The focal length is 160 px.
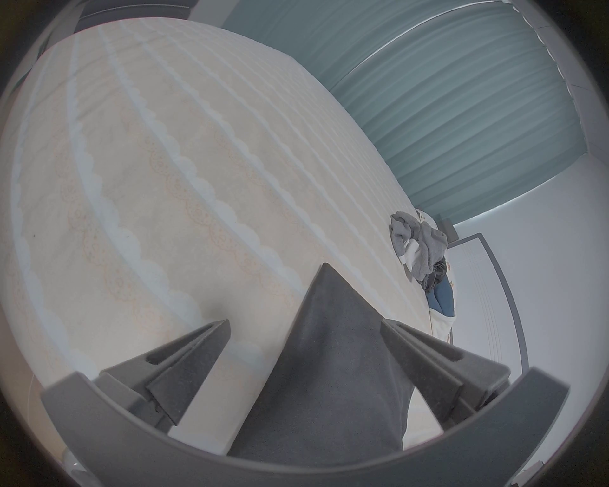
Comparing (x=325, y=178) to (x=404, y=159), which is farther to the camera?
(x=404, y=159)

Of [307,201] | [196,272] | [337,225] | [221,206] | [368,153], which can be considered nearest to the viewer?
[196,272]

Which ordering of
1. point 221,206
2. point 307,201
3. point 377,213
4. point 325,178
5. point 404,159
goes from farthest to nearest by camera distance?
point 404,159 > point 377,213 > point 325,178 > point 307,201 > point 221,206

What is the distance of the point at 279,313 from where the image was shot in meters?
0.135

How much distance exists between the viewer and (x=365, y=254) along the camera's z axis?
10.74 inches

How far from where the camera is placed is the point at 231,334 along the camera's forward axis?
103 mm

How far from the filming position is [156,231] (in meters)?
0.091

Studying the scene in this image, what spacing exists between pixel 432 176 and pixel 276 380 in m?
1.724

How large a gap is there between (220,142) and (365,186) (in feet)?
1.209

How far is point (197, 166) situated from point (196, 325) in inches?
5.23

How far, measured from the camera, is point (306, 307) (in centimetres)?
14.9

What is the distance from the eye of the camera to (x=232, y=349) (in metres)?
0.099

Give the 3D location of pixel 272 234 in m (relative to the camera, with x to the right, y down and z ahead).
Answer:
(-0.030, -0.009, 0.160)

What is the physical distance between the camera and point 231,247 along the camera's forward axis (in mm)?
127

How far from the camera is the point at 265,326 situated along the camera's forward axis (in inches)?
4.83

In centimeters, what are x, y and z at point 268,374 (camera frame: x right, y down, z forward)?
(-2.8, 10.4, 10.8)

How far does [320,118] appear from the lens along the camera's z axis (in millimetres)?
409

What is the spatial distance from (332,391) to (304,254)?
139mm

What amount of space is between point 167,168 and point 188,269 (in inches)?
3.49

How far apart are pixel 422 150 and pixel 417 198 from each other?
450 millimetres

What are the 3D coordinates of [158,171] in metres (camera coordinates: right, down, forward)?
(-0.118, -0.059, 0.100)

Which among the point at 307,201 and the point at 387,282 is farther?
the point at 387,282

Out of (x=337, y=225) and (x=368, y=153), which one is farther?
(x=368, y=153)
